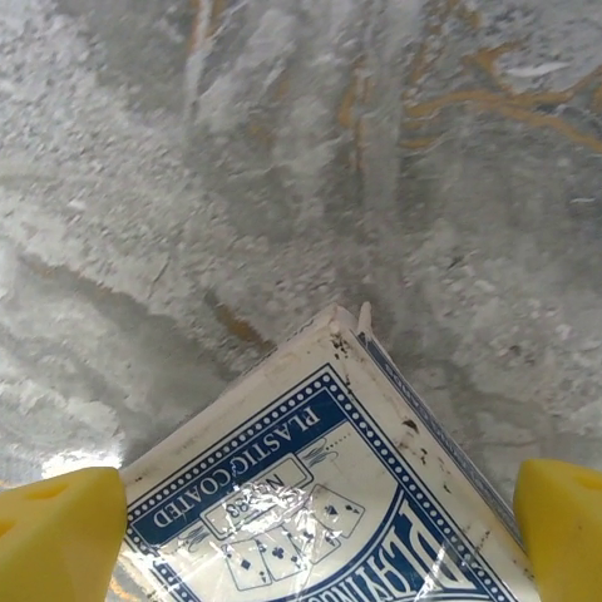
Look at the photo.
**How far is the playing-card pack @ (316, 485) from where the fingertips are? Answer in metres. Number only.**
0.003

